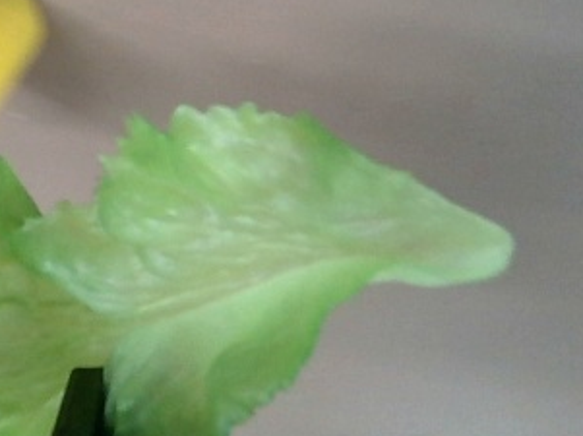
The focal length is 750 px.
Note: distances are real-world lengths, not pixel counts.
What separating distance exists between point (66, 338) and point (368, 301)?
0.322 m

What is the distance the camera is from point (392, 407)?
1.692ft

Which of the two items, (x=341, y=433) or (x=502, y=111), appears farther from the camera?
(x=341, y=433)

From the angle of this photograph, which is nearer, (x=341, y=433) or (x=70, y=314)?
(x=70, y=314)

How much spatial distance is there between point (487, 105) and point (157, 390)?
0.287m

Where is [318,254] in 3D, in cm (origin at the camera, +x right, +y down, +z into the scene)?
(0.5, 0.8, 16.4)

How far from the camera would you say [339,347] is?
1.593 feet

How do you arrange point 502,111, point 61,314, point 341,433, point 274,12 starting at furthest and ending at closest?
point 341,433
point 502,111
point 274,12
point 61,314

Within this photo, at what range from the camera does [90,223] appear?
0.160 m

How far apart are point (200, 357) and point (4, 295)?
44 millimetres

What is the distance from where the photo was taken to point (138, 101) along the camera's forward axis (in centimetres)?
38.5

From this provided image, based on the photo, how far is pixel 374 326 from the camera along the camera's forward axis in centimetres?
47.6

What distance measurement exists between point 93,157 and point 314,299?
0.269m

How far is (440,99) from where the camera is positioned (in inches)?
15.47

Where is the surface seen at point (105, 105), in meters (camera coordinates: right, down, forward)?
(-0.098, -0.059, 0.386)

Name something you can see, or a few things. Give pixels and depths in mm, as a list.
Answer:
- leaf (126, 295): 159 mm

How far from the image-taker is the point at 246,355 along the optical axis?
6.43 inches

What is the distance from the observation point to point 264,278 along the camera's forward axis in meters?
0.163
